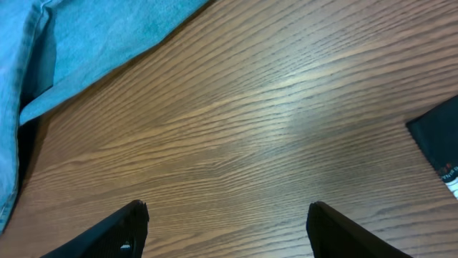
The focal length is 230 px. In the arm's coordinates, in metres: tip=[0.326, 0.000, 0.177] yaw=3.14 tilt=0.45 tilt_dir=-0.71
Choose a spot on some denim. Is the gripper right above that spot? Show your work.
Denim: at (70, 39)
Going straight down, the gripper lands at: (283, 137)
Offset right in the image ≈ -0.343 m
Offset up in the image ≈ 0.138 m
Image right, in the arm's axes = (cos(yaw), sin(yaw)) = (cos(3.14), sin(3.14)) = (-1.000, 0.002)
Image up, in the arm's axes = (-sin(yaw), cos(yaw)) = (-0.002, -1.000)
Move = offset right * image right + offset up * image up = -0.343 * (-1.000, 0.002) + 0.138 * (-0.002, -1.000) = (0.343, -0.139) m
Target = tip + move = (0.326, 0.000) + (0.343, -0.139) = (0.669, -0.139) m
Length of the move = sqrt(0.343^2 + (-0.139)^2) = 0.370 m
Lined up (within 0.02 m)? 0.370 >= 0.02, so no
